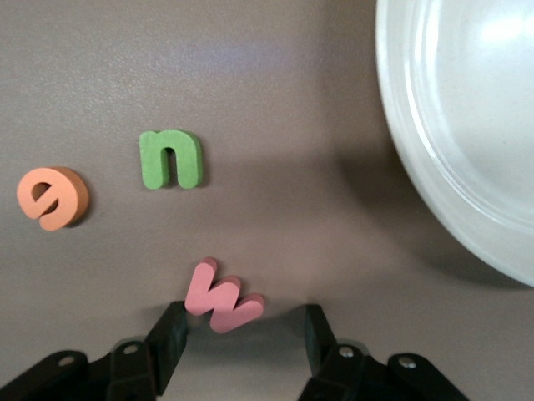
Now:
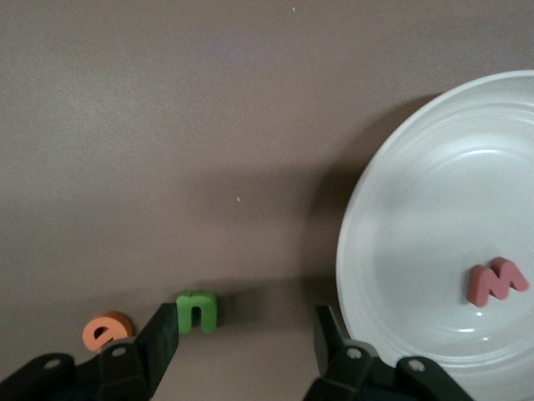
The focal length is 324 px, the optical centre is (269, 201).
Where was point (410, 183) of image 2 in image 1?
out of view
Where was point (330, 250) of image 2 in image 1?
[365, 57]
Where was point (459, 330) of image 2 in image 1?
out of view
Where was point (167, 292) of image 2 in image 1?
[130, 136]
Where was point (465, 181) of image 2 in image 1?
out of view
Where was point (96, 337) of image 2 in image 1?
[36, 197]
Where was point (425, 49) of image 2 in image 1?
out of view
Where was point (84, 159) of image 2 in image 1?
out of view
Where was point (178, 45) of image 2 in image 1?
out of view
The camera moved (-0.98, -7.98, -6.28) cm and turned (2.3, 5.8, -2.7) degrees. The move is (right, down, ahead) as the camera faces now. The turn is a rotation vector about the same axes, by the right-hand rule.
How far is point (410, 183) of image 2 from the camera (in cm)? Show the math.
Same point in image 1: out of view, so can't triangulate
Estimated depth ≈ 18.8 cm
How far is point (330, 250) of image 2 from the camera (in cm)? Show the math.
Same point in image 1: (365, 57)
Lens distortion: small
With the camera's turn undone = (365, 57) rotated by (-2.3, -5.8, 2.7) degrees = (335, 79)
Parallax in y = 79 − 250 = -171 px
Pixels from centre = 79 − 201 = -122 px
Depth = (focal length × move down − pixels from centre × move ahead) / parallax = (324 × (-7.98) − (-122) × (-6.28)) / (-171) = (-2585.52 − 766.16) / (-171) = -3351.68 / (-171) = 19.6 cm
